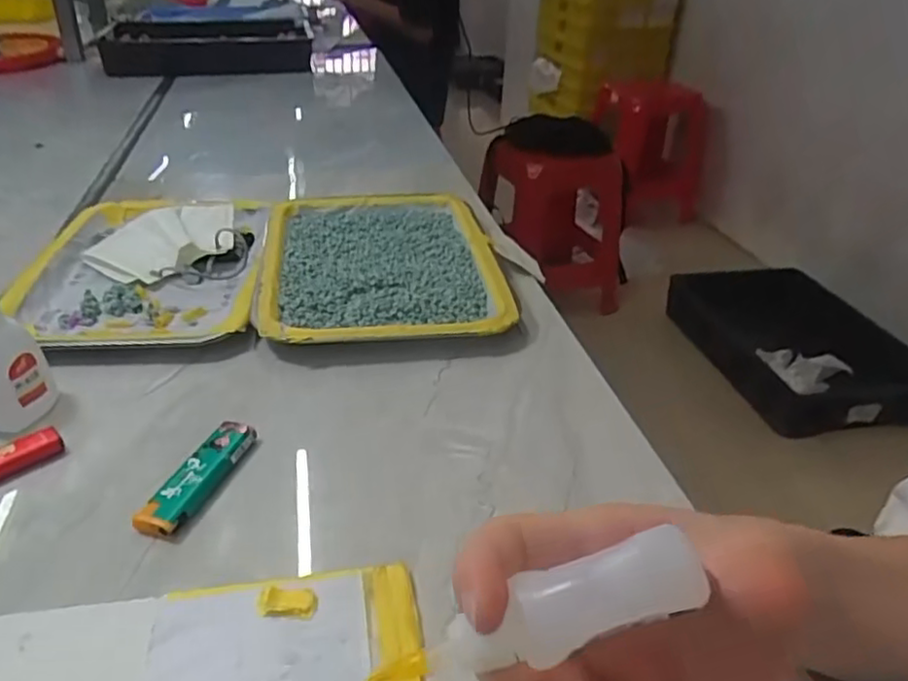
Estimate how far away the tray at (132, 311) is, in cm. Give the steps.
Edge pixels: (0, 298), (253, 296)
Physical span ≈ 20.9 cm
Apparent span = √((253 - 0)² + (298 - 296)²) = 253 px
Focal length ≈ 670 px
Depth = focal length × physical span / apparent span = 670 × 20.9 / 253 = 55.3 cm
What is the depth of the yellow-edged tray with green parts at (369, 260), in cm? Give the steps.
Edge pixels: (252, 320), (519, 307)
Physical span ≈ 22.5 cm
Apparent span = √((519 - 252)² + (320 - 307)²) = 267 px
Depth = focal length × physical span / apparent span = 670 × 22.5 / 267 = 56.5 cm
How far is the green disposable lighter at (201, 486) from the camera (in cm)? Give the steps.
Edge pixels: (248, 425), (146, 535)
Physical span ≈ 7.9 cm
Apparent span = √((248 - 146)² + (535 - 425)²) = 150 px
Depth = focal length × physical span / apparent span = 670 × 7.9 / 150 = 35.3 cm
